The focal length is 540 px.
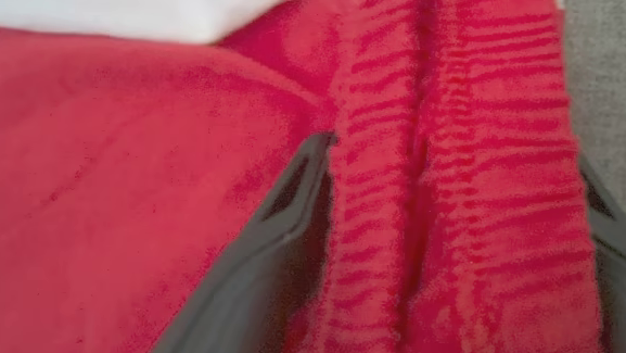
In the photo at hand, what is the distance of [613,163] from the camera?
2.80 inches

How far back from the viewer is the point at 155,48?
13.1cm

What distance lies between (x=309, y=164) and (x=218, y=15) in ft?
0.160

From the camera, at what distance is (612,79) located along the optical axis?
74mm

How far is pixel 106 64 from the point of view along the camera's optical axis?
0.447 ft

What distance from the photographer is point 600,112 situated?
0.074 m

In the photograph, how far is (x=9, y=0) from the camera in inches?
6.23

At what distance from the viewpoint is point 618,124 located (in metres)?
0.072

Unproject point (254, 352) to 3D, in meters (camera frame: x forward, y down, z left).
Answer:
(0.075, 0.022, 0.007)

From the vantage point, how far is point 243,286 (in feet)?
0.259

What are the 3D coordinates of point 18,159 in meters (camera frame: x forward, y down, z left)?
(0.146, -0.005, 0.067)
